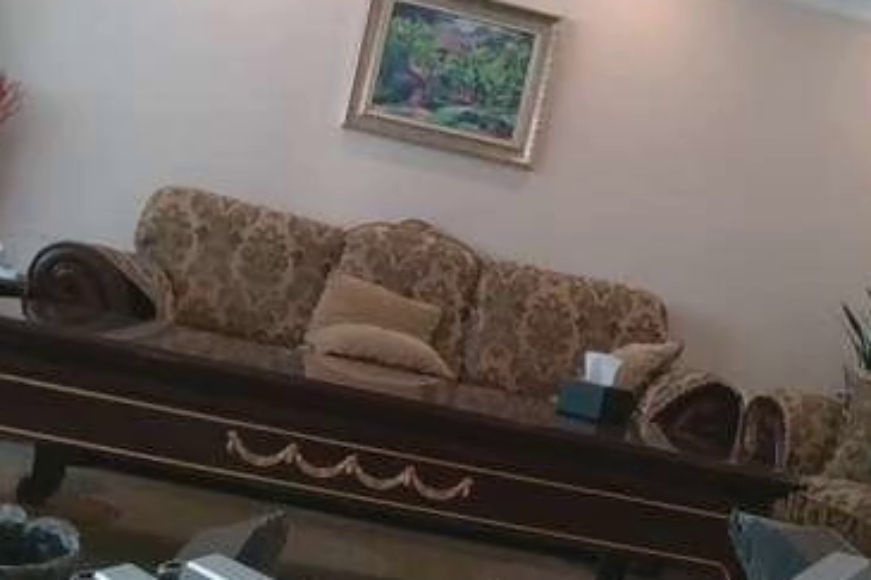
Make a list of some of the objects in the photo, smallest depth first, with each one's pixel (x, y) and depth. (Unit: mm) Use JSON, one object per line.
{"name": "beige pillow", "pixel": [320, 366], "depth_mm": 2051}
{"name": "tissue box", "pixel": [583, 399], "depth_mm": 2117}
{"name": "beige pillow", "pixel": [351, 340], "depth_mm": 2999}
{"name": "beige pillow", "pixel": [643, 363], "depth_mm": 3199}
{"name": "beige pillow", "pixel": [347, 299], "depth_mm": 3485}
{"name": "floral sofa", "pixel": [204, 261], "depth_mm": 3503}

